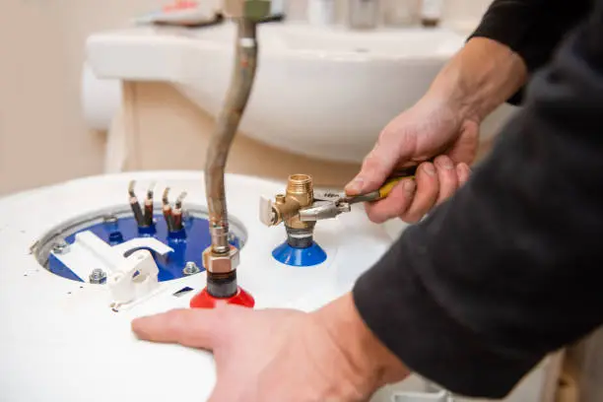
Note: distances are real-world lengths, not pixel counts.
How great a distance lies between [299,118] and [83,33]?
0.50 m

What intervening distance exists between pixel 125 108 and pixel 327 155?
26 cm

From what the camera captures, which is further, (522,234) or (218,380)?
(218,380)

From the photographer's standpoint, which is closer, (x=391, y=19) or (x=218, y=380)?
(x=218, y=380)

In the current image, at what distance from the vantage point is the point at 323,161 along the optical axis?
0.71 meters

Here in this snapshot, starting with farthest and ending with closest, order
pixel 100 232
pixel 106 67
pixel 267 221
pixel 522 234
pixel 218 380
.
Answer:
1. pixel 106 67
2. pixel 100 232
3. pixel 267 221
4. pixel 218 380
5. pixel 522 234

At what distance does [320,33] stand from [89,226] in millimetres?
448

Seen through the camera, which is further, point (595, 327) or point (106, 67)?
point (106, 67)

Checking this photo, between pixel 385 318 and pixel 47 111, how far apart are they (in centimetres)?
84

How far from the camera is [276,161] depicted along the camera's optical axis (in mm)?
721

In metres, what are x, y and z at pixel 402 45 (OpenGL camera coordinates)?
(0.14, 0.22, -0.77)

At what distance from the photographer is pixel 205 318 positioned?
0.33 m

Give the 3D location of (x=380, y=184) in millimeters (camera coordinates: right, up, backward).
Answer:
(67, 14, -458)

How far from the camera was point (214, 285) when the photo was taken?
1.18 feet

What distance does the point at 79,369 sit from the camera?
1.02 feet

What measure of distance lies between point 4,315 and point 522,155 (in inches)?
12.8

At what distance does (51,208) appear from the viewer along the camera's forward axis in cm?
50

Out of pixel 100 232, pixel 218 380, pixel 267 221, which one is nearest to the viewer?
pixel 218 380

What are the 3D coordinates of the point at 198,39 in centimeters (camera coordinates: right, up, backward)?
(-12, 19, -63)

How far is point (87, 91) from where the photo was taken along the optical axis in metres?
0.82

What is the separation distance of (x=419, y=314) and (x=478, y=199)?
0.06 metres

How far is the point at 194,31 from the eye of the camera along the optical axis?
2.41 ft

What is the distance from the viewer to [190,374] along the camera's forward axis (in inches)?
12.4
